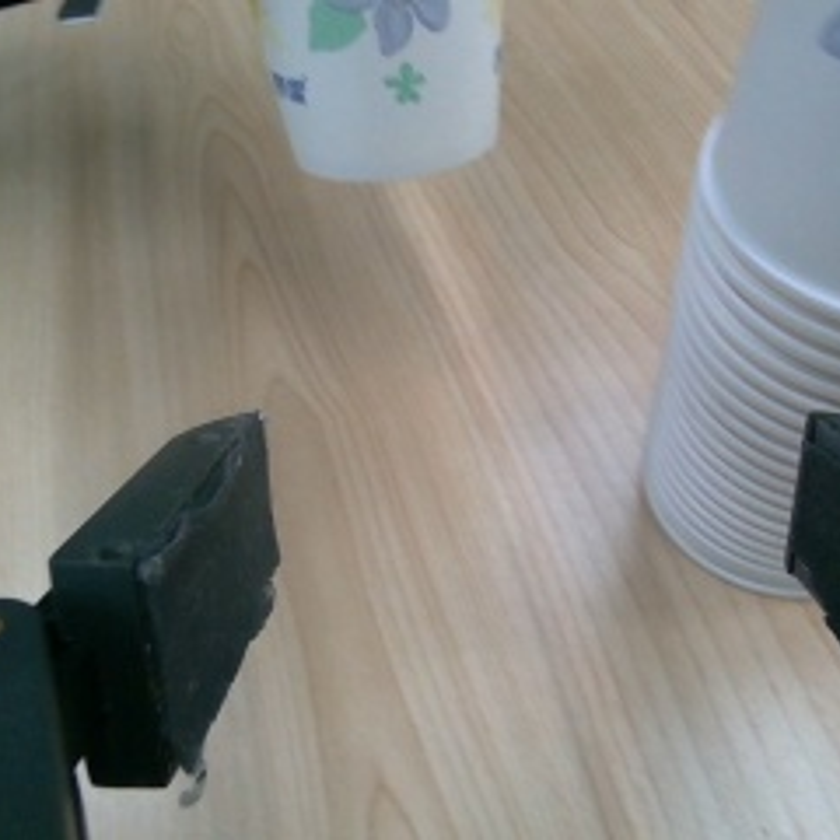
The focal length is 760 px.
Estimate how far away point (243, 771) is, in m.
0.18
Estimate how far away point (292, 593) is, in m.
0.20
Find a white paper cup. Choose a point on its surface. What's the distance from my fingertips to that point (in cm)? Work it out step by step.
Where the fingertips would meet: at (530, 463), depth ≈ 11.2 cm
White paper cup: at (383, 64), depth ≈ 16.4 cm
Forward = object depth - fingertip depth = 16.4 - 11.2 = 5.2 cm
Right of the fingertips ≈ -2.8 cm
Down from the fingertips ≈ -8.3 cm
Distance = √(forward² + right² + down²) = √(5.2² + (-2.8)² + (-8.3)²) = 10.2 cm
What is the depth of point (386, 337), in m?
0.25
